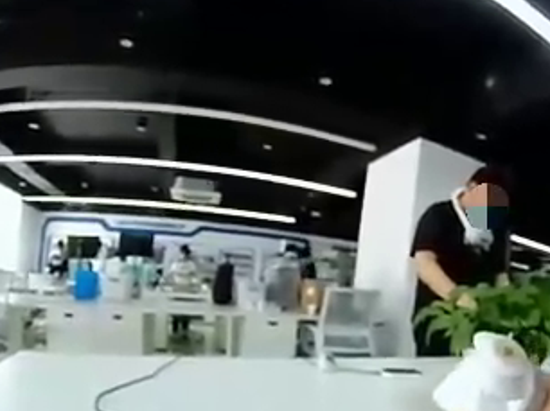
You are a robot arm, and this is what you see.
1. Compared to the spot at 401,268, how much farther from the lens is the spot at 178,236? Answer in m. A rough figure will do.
2.4 meters more distance.
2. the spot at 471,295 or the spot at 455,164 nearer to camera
The spot at 471,295 is in front.
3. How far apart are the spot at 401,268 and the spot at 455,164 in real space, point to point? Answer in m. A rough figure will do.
Just about 1.2 meters.
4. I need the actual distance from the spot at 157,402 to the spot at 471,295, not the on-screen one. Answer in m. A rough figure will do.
Best guess: 0.7 meters.
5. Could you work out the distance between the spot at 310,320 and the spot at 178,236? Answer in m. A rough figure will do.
Approximately 3.1 meters.
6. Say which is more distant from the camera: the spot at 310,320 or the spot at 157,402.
The farther one is the spot at 310,320.
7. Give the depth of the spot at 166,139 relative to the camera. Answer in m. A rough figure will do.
It's roughly 4.4 meters from the lens.
